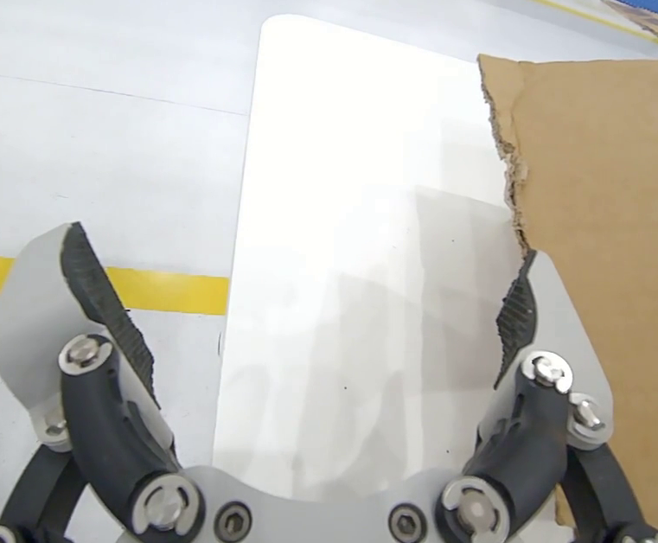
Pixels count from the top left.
The camera is separated from the spot at pixel (157,326) by 88.3 cm.
The distance between the lens and the spot at pixel (373,41) is 43.2 cm.
Given the spot at pixel (322,216) and the spot at pixel (121,225), the farther one from the lens is the spot at pixel (121,225).
In this image, the depth of the spot at pixel (64,43) is roughly 119.0 cm.
Comparing the spot at pixel (440,312) with the spot at pixel (169,271), the nearer to the camera is the spot at pixel (440,312).
The direct distance between the spot at pixel (169,271) and the spot at pixel (322,216) works out to 75.8 cm.
A straight line from the spot at pixel (64,43) to the spot at pixel (121,225) would be 72.6 cm long.
